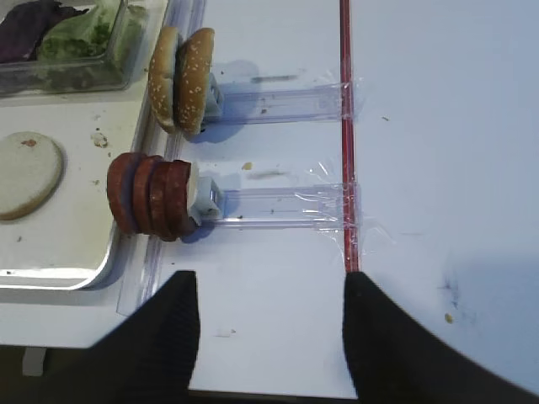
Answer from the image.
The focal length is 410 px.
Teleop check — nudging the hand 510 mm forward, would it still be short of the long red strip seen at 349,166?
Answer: nope
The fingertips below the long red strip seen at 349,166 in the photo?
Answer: yep
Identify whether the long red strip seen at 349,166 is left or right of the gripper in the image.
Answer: right
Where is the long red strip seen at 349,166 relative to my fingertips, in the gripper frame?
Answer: 69 mm right, then 39 mm down, then 242 mm forward
